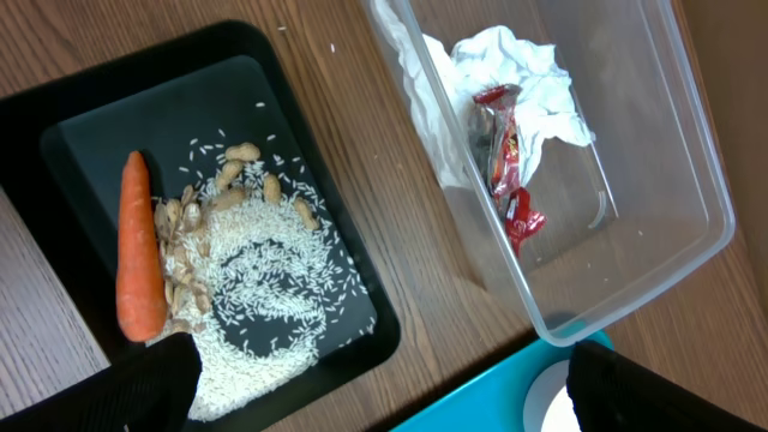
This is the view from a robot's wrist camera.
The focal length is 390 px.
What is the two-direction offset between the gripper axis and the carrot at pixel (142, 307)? 169 millimetres left, 103 millimetres down
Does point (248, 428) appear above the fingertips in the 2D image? no
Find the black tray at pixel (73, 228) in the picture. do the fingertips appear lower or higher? lower
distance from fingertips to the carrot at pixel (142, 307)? 244 millimetres
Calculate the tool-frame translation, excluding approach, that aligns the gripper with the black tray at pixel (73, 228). 224 millimetres left, 57 millimetres down
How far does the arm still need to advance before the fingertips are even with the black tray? 174 millimetres
